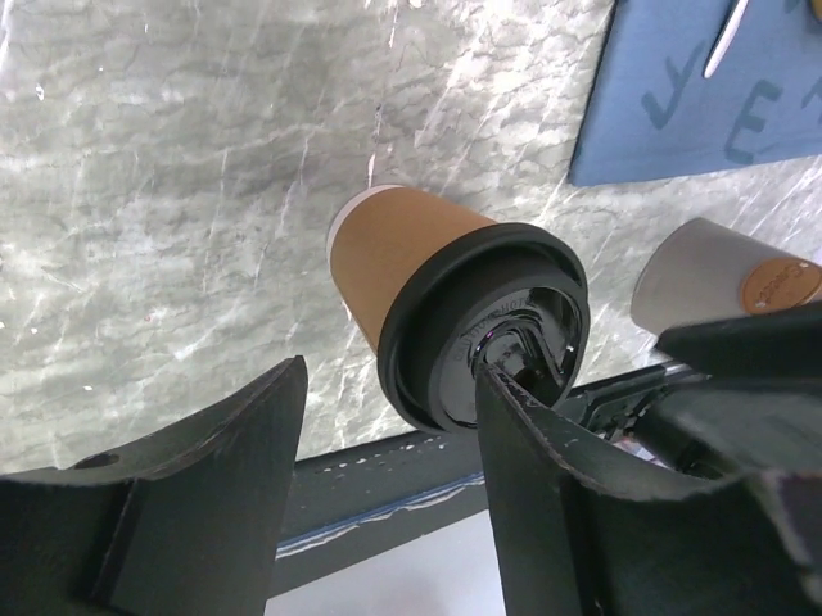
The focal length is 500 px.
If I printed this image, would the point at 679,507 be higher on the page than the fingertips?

no

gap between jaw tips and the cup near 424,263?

approximately 4.0 centimeters

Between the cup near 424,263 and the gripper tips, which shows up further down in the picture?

the gripper tips

